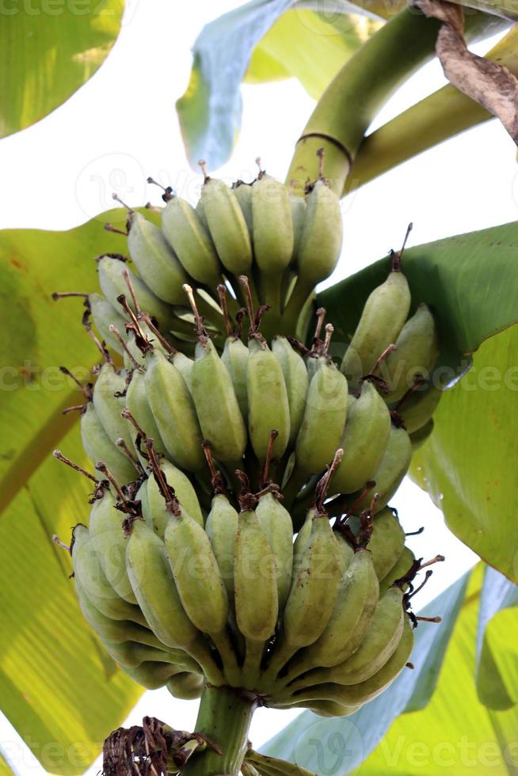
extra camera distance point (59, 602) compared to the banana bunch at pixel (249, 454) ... 25.5 centimetres
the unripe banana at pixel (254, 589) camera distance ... 89.1 centimetres
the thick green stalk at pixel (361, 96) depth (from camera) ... 120.9 centimetres
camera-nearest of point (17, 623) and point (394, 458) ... point (394, 458)
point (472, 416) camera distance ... 117.1 centimetres
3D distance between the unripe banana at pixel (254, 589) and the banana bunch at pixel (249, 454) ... 15.1 centimetres
